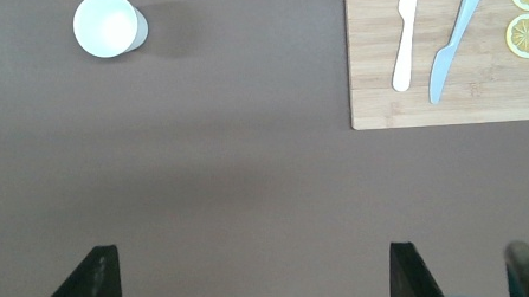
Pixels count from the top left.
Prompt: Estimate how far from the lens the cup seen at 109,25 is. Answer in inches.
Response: About 22.2 inches.

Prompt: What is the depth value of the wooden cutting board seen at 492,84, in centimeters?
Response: Its depth is about 61.6 centimeters.

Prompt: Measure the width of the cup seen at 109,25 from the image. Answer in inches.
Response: 3.1 inches

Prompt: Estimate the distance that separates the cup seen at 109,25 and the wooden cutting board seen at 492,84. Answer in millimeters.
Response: Best guess: 505 millimeters.

